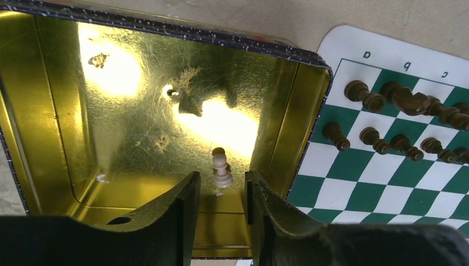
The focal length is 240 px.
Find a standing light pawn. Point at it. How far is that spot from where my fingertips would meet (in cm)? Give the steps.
Where the fingertips would meet: pixel (225, 175), depth ≈ 14.8 cm
Standing light pawn: pixel (222, 169), depth ≈ 20.0 cm
Ahead = object depth − fingertip depth = 20.0 − 14.8 = 5.2 cm
Right of the fingertips ≈ -0.5 cm
Down from the fingertips ≈ 0.4 cm
Straight-line distance = √(ahead² + right² + down²) = √(5.2² + (-0.5)² + 0.4²) = 5.2 cm
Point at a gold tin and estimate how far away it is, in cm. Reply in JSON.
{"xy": [66, 111], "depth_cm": 16.9}
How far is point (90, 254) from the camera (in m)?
0.04
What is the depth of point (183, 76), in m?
0.17
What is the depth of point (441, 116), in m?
0.19
